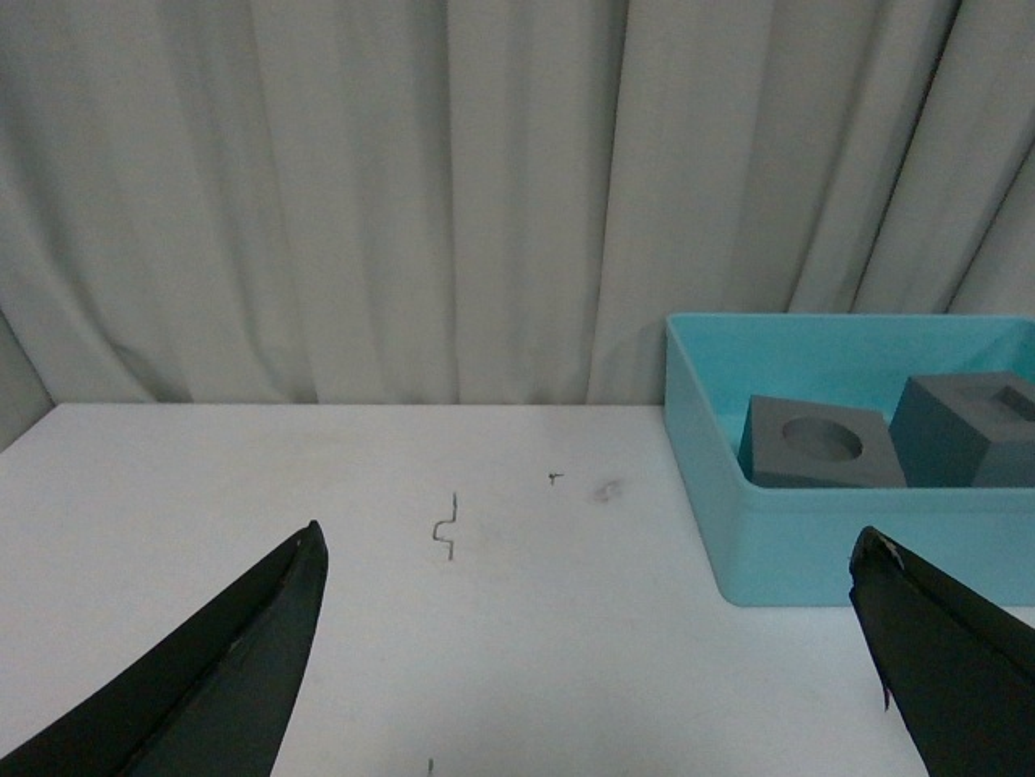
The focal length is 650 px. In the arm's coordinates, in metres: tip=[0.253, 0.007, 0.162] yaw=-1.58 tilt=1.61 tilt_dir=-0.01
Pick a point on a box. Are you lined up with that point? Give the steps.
Box: at (712, 486)
Going straight down, the gripper lands: below the picture
Offset right in the picture ≈ 0.125 m
Offset up in the picture ≈ 0.271 m
Picture right, in the arm's axes = (cos(yaw), sin(yaw)) = (cos(-1.58), sin(-1.58)) = (-0.009, -1.000)
Picture up, in the arm's axes = (-sin(yaw), cos(yaw)) = (1.000, -0.009)
Move = offset right × picture right + offset up × picture up = 0.125 × (-0.009, -1.000) + 0.271 × (1.000, -0.009) = (0.270, -0.127) m
New position = tip + move = (0.253, 0.007) + (0.270, -0.127) = (0.523, -0.120) m
Distance to move = √(0.270² + (-0.127)²) = 0.298 m
Lined up (within 0.02 m)? 0.298 ≥ 0.02, so no
